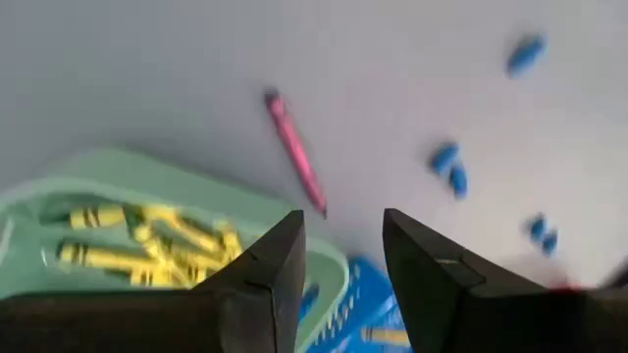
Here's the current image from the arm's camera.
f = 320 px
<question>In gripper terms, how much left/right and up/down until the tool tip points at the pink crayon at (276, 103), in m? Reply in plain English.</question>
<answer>I'd say 0.031m to the left and 0.031m up.</answer>
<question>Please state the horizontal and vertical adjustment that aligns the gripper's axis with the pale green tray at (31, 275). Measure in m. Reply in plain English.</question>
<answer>Shift 0.160m to the left and 0.054m down.</answer>
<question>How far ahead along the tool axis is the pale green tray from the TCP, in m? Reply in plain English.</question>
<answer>Estimated 0.043m.</answer>
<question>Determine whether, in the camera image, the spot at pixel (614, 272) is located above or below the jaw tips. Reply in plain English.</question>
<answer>In the camera image, the spot at pixel (614, 272) is below the jaw tips.</answer>
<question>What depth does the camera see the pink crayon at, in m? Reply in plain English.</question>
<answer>The pink crayon sits about 0.174m away.</answer>
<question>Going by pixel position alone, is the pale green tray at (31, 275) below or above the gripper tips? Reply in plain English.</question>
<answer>In the frame, the pale green tray at (31, 275) is below the gripper tips.</answer>
